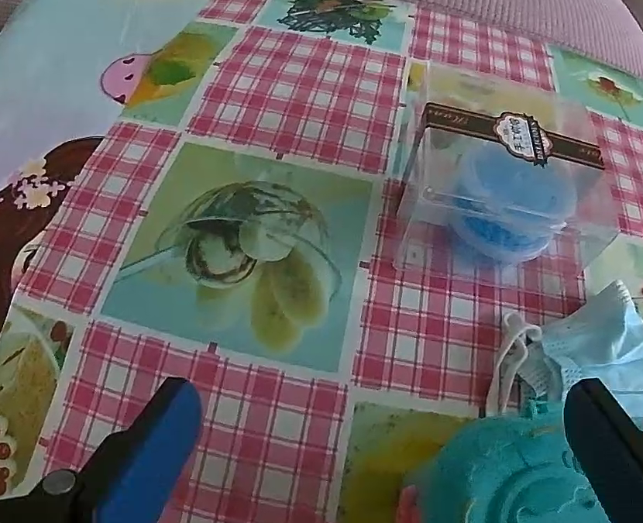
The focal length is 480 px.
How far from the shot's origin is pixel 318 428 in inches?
7.54

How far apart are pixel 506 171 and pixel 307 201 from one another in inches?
4.14

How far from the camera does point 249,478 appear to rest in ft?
0.58

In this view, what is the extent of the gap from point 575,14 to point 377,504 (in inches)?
20.76

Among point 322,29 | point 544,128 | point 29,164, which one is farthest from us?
point 322,29

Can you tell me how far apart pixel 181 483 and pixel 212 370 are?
51 mm

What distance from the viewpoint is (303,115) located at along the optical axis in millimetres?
285

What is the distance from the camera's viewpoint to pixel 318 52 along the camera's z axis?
0.32 metres

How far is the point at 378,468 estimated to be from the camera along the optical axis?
18.5 centimetres

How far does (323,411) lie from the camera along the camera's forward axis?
0.641 ft

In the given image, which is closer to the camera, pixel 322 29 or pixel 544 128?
pixel 544 128

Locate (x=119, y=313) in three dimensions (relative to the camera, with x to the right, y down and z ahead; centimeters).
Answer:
(-9.5, 2.4, 20.8)

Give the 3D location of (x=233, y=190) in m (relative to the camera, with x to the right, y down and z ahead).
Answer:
(-0.047, -0.037, 0.250)

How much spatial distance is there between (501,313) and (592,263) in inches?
2.94

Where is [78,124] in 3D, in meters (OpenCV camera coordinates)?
(-0.156, -0.084, 0.265)

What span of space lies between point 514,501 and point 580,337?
131 millimetres

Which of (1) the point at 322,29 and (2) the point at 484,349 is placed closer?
(2) the point at 484,349

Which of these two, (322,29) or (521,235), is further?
(322,29)

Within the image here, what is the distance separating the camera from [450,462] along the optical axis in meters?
0.11

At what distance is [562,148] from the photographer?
0.20 meters

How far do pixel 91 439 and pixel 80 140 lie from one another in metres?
0.17

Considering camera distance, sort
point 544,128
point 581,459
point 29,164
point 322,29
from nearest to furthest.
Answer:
point 581,459 → point 544,128 → point 29,164 → point 322,29

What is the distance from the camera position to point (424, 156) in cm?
19.3
